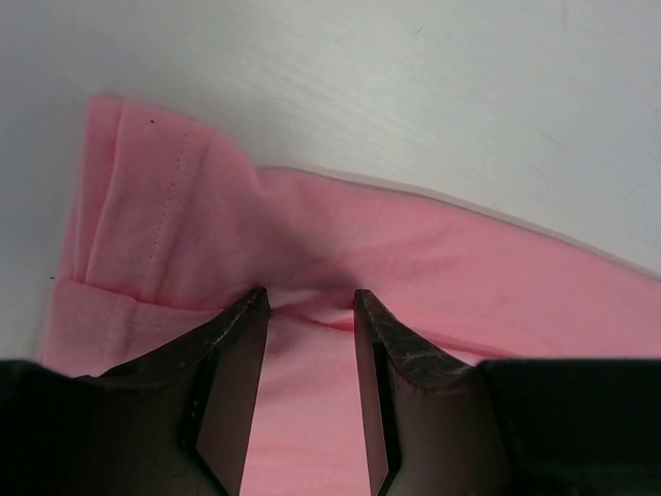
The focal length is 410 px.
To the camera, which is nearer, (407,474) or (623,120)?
(407,474)

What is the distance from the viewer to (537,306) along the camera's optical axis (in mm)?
179

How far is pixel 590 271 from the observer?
0.18 m

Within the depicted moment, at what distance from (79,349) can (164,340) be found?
26 millimetres

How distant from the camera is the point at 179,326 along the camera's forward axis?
0.14 meters

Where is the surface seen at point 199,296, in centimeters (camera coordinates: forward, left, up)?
(13.8, 4.2, -1.5)

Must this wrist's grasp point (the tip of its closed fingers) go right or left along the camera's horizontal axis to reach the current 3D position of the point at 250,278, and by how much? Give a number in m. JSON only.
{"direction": "left", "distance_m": 0.020}

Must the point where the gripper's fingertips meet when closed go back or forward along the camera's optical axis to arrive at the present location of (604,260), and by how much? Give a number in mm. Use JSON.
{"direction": "forward", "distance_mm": 34}

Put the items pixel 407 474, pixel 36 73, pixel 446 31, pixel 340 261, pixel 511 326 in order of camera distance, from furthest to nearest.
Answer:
pixel 511 326
pixel 340 261
pixel 446 31
pixel 36 73
pixel 407 474

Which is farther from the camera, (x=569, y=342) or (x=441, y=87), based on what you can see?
(x=569, y=342)

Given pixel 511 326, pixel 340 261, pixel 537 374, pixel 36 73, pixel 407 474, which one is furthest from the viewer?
pixel 511 326

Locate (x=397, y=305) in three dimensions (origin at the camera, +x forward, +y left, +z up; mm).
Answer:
(161, -30, -21)

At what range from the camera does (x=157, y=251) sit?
0.417 ft

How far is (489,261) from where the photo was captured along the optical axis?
165 mm

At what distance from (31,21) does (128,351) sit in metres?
0.10

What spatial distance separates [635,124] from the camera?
160mm

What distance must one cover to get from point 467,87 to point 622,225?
0.11m

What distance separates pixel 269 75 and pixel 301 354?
0.333 ft

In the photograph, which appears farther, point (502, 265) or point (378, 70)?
point (502, 265)

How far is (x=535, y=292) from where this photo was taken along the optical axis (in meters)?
0.18

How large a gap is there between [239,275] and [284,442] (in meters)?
0.08

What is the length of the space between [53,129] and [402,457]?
11.5 cm

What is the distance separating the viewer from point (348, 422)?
17.9cm

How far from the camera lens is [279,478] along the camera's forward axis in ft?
0.60

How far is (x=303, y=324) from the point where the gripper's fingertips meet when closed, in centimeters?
1.3

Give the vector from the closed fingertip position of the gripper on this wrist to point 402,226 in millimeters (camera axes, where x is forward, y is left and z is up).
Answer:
(0, -35, 26)

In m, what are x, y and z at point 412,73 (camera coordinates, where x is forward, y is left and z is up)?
(0.126, -0.028, 0.056)
